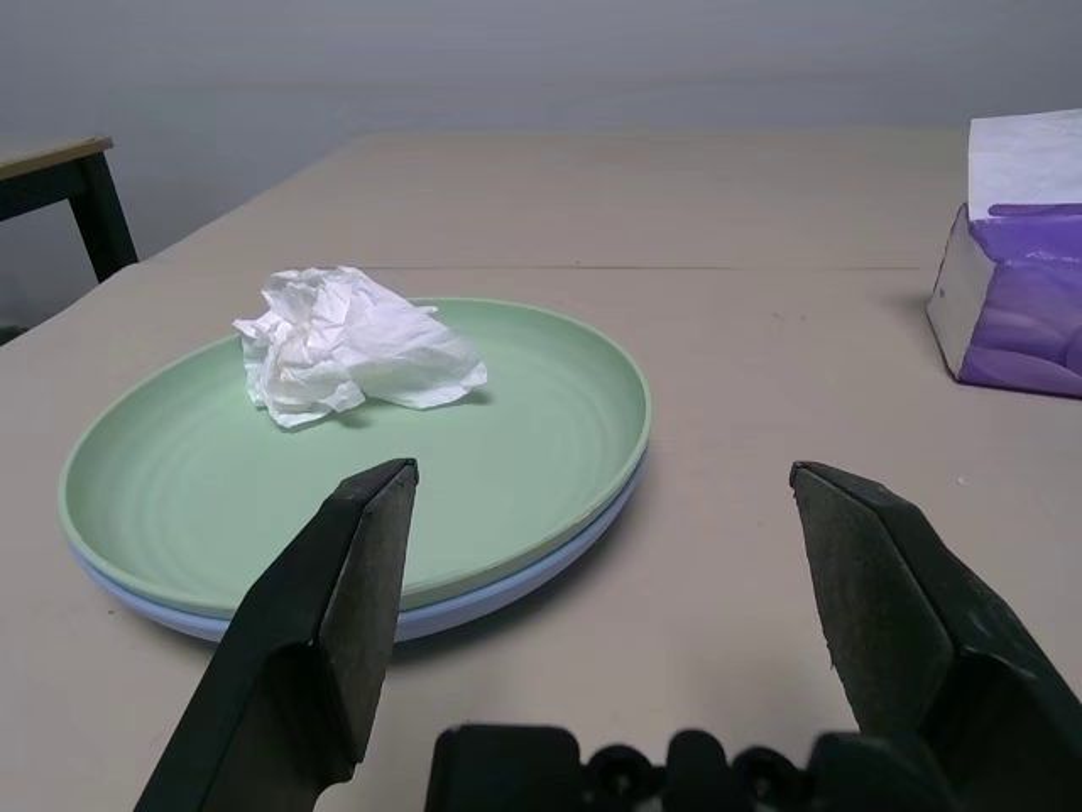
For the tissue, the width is 0.05 metres.
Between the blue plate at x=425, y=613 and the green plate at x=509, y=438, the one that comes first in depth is the blue plate.
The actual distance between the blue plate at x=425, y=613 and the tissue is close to 0.12 metres.
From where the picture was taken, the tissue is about 0.25 metres away.
